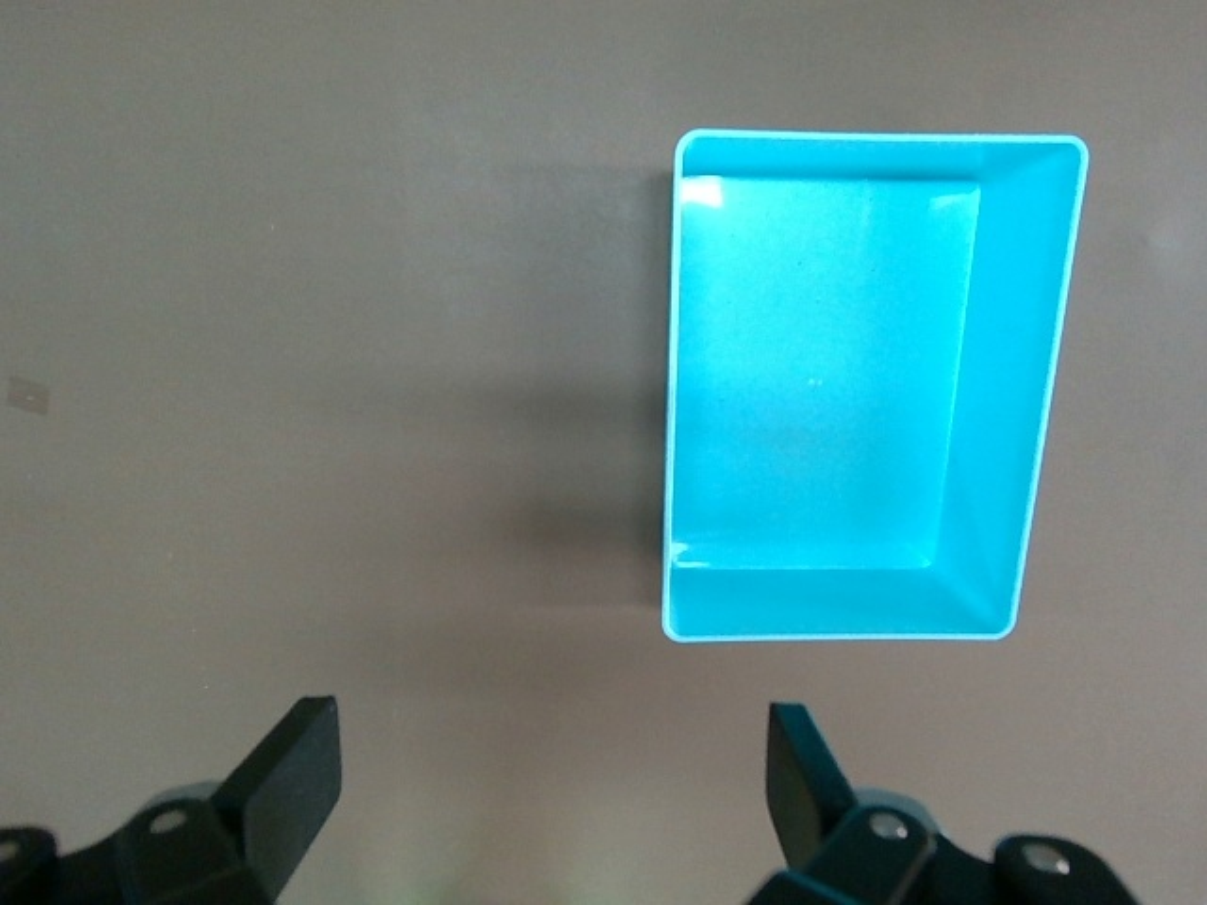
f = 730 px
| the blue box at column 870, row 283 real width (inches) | 10 |
